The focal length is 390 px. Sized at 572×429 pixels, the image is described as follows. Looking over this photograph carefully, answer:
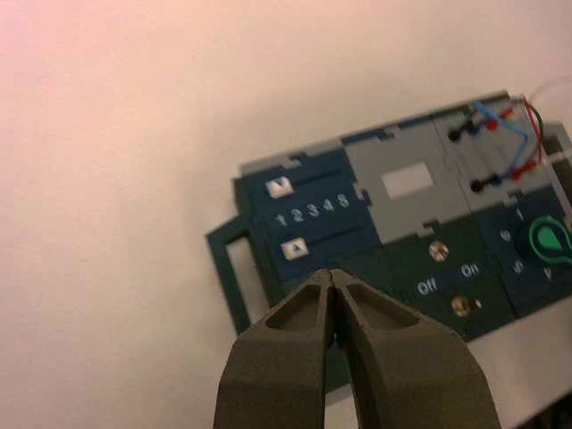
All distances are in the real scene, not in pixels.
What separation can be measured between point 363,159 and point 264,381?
1.043 ft

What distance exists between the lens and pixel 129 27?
1.514 feet

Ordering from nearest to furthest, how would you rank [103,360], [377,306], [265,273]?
[377,306], [265,273], [103,360]

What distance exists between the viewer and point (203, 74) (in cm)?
45.9

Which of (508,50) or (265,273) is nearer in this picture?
(265,273)

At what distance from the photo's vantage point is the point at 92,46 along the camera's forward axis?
452mm

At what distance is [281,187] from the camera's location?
1.132 feet

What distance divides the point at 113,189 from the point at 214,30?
225mm

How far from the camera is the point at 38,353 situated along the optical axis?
0.38 metres

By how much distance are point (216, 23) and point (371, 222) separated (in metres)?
0.31

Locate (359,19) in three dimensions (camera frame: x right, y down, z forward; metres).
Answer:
(0.096, -0.254, 0.498)

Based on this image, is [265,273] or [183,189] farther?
[183,189]

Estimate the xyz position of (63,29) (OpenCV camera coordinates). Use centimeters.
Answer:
(-25.3, -21.1, 45.3)

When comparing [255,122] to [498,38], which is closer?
[255,122]

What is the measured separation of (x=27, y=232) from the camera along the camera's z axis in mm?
400

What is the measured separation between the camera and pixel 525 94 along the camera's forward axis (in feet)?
1.64

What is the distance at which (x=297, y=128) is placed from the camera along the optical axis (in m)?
0.46

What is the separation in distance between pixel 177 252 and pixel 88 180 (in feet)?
0.40

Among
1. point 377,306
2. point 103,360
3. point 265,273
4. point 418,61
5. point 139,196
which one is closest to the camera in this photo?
point 377,306

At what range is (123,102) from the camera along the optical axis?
0.44m

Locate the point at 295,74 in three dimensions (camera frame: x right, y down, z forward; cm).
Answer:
(1.2, -17.0, 47.1)

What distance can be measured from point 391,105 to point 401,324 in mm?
427

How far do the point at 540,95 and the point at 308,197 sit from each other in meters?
0.38
